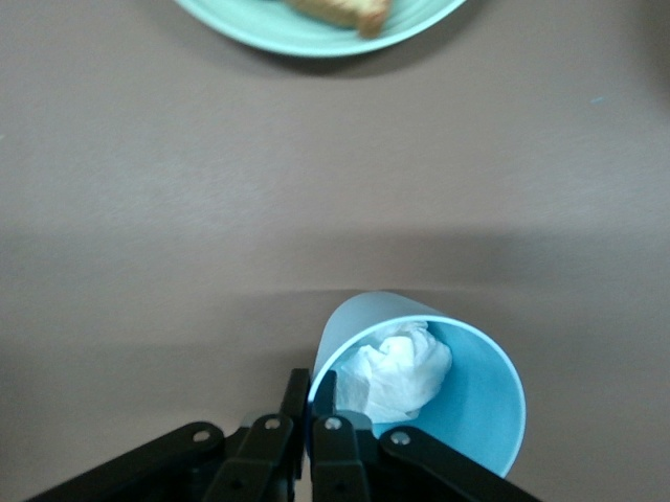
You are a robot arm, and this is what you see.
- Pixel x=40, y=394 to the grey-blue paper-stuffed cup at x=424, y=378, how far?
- around 20.9 centimeters
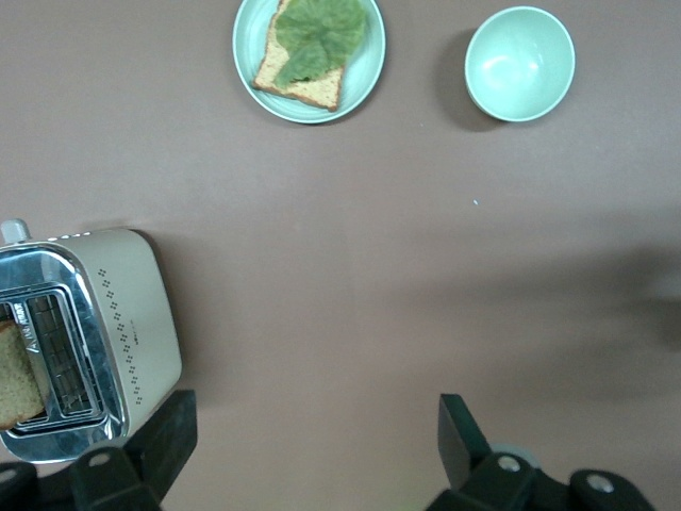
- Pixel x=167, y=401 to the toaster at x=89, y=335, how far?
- around 37.4 centimeters
